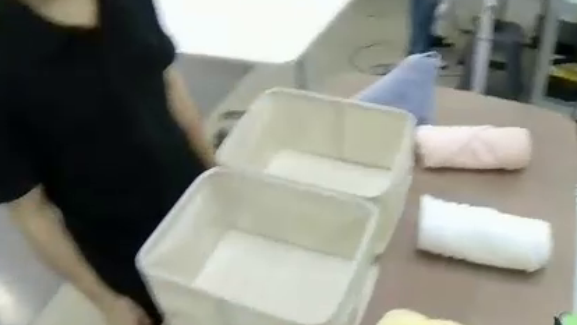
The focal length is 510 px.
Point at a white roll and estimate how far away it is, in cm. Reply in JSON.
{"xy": [482, 236], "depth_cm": 75.8}
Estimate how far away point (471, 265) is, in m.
0.800
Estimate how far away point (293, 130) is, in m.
0.953
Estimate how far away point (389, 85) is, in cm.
96.7
